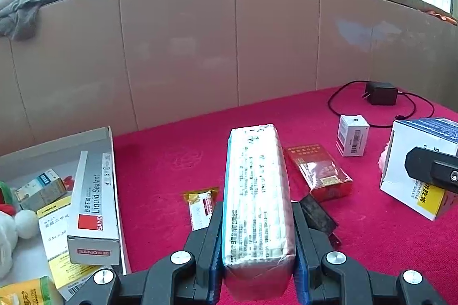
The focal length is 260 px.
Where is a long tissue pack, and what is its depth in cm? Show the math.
Pixel: (256, 198)
Edges: (223, 216), (291, 210)
Apparent span = √((291 − 223)² + (216 − 210)²) = 68 px
Physical span ≈ 2.6 cm
Depth = focal length × physical span ÷ apparent span = 260 × 2.6 ÷ 68 = 9.9 cm
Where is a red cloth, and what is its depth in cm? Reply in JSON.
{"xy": [388, 238], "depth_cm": 22.3}
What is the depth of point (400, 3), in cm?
66.3
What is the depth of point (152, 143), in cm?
38.6
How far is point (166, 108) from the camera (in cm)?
43.4
